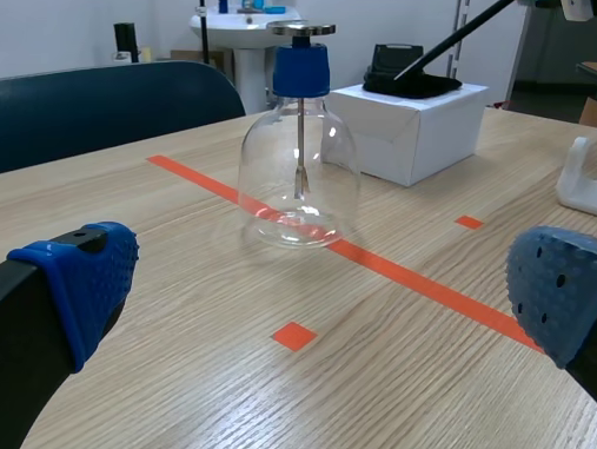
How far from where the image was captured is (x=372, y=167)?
49.5 centimetres

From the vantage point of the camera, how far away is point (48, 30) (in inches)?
60.05

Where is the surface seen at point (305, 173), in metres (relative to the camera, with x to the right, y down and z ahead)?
(0.004, -0.034, 0.317)

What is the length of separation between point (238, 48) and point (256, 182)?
2.200 meters

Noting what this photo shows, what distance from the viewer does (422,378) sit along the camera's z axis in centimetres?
24.1

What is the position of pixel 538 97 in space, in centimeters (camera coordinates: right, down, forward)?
(205.7, -108.9, 410.8)

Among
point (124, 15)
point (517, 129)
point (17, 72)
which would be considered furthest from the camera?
point (124, 15)

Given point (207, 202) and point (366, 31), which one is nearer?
point (207, 202)

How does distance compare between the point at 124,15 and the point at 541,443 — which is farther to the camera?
the point at 124,15

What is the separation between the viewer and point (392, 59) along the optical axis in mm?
2363

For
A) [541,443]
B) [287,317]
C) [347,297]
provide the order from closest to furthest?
[541,443] < [287,317] < [347,297]

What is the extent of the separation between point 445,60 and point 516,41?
61.2cm

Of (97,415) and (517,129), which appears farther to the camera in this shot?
(517,129)

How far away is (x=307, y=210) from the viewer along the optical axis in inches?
12.90

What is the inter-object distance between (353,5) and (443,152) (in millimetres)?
2310

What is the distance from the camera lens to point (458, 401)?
0.748 ft

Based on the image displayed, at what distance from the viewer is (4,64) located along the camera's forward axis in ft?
4.327

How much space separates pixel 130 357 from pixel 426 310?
18.0 cm

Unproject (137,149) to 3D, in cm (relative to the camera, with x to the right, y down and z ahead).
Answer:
(-19.4, -9.0, 55.3)

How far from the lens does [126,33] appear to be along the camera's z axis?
1.738 m

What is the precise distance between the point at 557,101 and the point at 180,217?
4.296 meters

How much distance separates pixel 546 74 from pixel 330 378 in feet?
16.210

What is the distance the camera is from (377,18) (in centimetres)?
257.1
